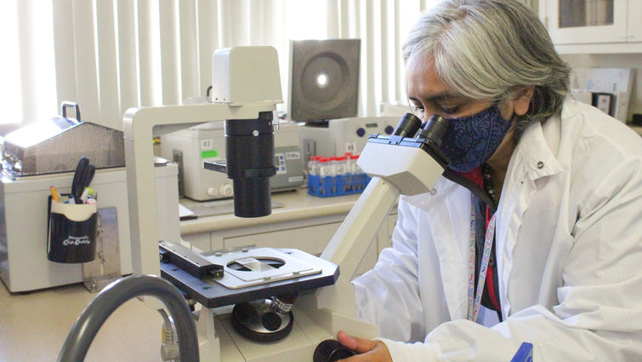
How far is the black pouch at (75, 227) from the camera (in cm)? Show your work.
Edge pixels: (73, 203), (73, 263)
Actual size ≈ 13.4 cm
Size in the image = 263 - 203 = 60 px
Focal length ≈ 680 px
Distance = focal length · actual size / size in the image = 680 · 13.4 / 60 = 151.9 cm
